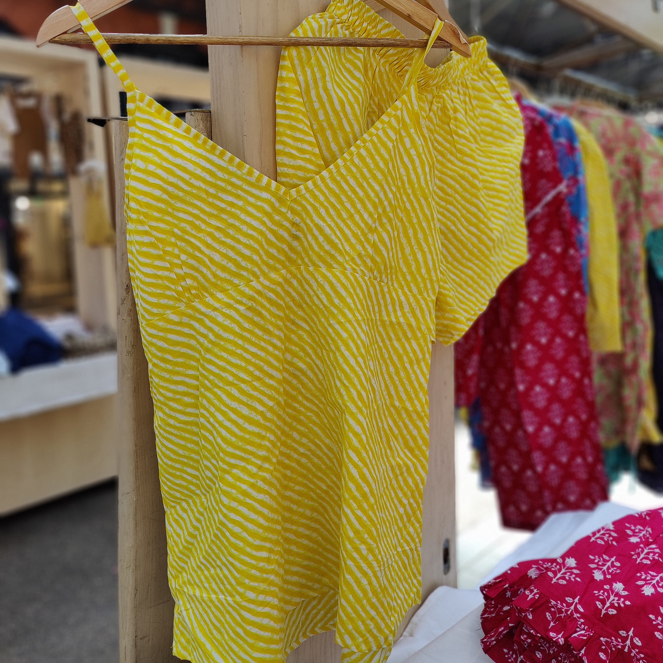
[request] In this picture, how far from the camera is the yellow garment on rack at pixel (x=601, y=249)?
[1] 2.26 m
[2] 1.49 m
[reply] [1]
